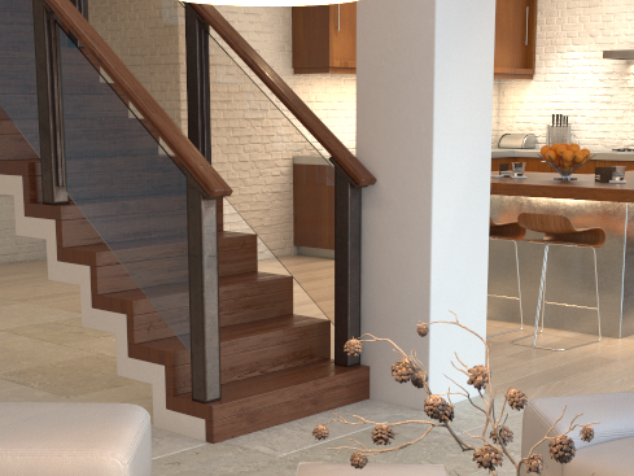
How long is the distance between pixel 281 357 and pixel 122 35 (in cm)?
213

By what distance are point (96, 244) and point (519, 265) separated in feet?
9.73

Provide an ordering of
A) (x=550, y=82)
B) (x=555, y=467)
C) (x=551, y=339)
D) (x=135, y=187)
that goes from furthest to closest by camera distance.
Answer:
(x=550, y=82)
(x=551, y=339)
(x=135, y=187)
(x=555, y=467)

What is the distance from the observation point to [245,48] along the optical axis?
5.60 meters

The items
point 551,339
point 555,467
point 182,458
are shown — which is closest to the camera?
point 555,467

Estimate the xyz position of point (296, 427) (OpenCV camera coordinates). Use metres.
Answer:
(-0.09, 0.82, 4.84)

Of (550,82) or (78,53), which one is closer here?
(78,53)

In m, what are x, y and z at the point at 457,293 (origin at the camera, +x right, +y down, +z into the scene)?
(0.64, 0.26, 5.18)

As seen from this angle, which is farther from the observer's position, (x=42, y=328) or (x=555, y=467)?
(x=42, y=328)

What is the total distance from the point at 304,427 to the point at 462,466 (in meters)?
0.83

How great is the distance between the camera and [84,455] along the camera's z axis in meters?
2.89

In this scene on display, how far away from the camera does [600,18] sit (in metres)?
12.0

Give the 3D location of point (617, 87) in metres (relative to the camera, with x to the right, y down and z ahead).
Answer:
(3.11, -1.54, 11.89)

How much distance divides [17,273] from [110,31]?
3.79 m

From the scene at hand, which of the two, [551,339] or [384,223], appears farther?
[551,339]

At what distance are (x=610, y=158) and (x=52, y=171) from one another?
291 inches

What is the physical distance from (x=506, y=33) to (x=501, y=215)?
17.8 feet

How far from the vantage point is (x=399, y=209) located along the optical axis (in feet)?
16.8

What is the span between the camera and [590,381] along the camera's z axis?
18.5 feet

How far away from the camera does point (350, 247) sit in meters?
5.22

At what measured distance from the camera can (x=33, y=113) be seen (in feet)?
17.5

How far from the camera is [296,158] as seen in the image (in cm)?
544

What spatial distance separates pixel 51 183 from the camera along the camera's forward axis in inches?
206
